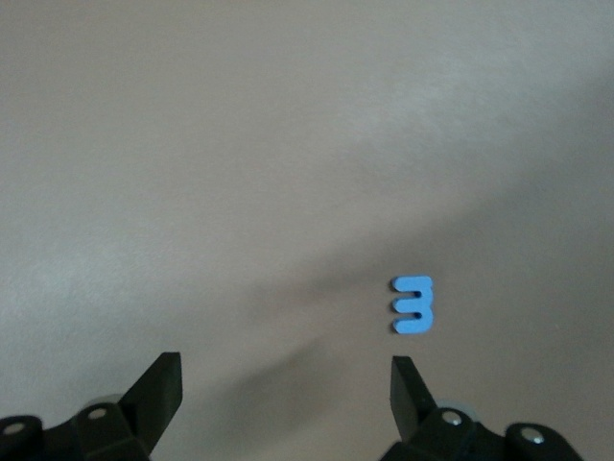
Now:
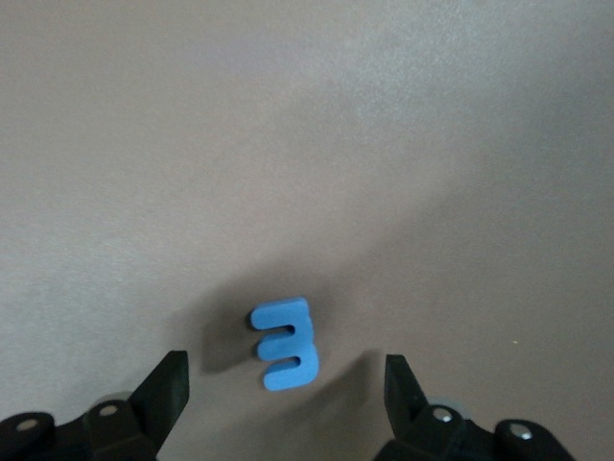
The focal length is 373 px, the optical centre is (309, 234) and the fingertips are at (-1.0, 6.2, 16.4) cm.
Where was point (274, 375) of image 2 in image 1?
[403, 323]
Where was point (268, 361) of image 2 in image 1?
[400, 313]
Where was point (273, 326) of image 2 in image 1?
[407, 290]
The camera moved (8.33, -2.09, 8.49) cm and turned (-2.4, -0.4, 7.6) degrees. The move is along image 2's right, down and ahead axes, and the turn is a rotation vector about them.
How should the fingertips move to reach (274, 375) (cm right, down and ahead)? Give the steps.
Match in image 1: (403, 323)
Lens distortion: small
Corrected for the turn = (403, 323) rotated by (2.4, 0.4, -7.6) degrees = (415, 294)
Parallax in x = 415 - 274 = 141 px
Pixels from centre = 415 - 309 = 106 px
Depth = (focal length * move right - pixels from centre * move ahead) / parallax = (373 * 8.33 - 106 * 8.49) / 141 = (3107.09 - 899.94) / 141 = 2207.15 / 141 = 15.7 cm
Right of the camera = (x - centre x) * depth / focal length = (274 - 309) * 15.7 / 373 = -1.5 cm
Down from the camera = (y - centre y) * depth / focal length = (375 - 234) * 15.7 / 373 = 5.9 cm
From the fingertips = (right, down, depth) - fingertips = (-1.5, 5.9, 15.7) - (-1.0, 6.2, 16.4) = (-0.5, -0.3, -0.7) cm
Between the fingers? yes
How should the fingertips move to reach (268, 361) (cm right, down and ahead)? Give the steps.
Match in image 1: (400, 313)
Lens distortion: small
Corrected for the turn = (400, 313) rotated by (2.4, 0.4, -7.6) degrees = (411, 284)
Parallax in x = 411 - 268 = 143 px
Pixels from centre = 411 - 309 = 102 px
Depth = (focal length * move right - pixels from centre * move ahead) / parallax = (373 * 8.33 - 102 * 8.49) / 143 = (3107.09 - 865.98) / 143 = 2241.11 / 143 = 15.7 cm
Right of the camera = (x - centre x) * depth / focal length = (268 - 309) * 15.7 / 373 = -1.7 cm
Down from the camera = (y - centre y) * depth / focal length = (361 - 234) * 15.7 / 373 = 5.3 cm
From the fingertips = (right, down, depth) - fingertips = (-1.7, 5.3, 15.7) - (-1.0, 6.2, 16.4) = (-0.7, -0.9, -0.7) cm
Between the fingers? yes
